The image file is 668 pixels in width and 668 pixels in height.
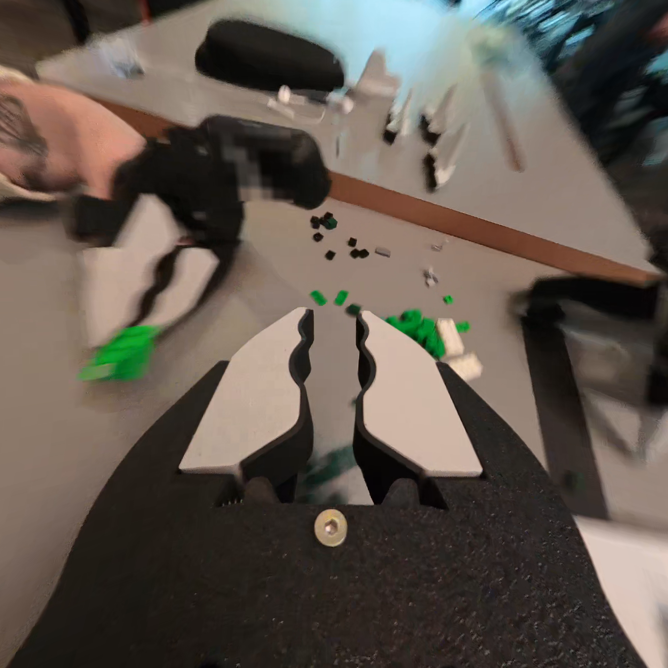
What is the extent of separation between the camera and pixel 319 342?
0.23m

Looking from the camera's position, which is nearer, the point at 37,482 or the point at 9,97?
the point at 37,482

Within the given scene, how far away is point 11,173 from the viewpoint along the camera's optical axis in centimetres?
20.4

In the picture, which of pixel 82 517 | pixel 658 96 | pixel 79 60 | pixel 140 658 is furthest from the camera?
pixel 658 96

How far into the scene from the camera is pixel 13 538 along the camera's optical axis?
5.60 inches

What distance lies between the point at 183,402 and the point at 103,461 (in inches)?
5.51

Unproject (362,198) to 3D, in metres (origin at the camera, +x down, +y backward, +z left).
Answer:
(-0.159, -0.330, -0.034)

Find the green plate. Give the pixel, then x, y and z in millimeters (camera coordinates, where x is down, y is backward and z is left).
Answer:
[119,354], at (11, -153, 117)

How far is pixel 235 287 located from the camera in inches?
9.63

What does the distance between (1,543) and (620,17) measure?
12.090 feet

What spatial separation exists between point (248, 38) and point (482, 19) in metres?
1.14

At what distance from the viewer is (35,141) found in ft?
0.66

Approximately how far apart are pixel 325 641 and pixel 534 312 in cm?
32.6

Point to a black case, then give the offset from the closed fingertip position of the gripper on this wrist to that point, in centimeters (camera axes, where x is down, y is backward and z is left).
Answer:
(267,57), offset (-33.5, -20.7, 8.3)

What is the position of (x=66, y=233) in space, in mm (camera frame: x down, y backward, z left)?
(-86, -239, 228)

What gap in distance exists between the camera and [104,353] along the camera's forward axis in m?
0.16

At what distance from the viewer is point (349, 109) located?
38.9 centimetres

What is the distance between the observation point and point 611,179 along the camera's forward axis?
2.20 m
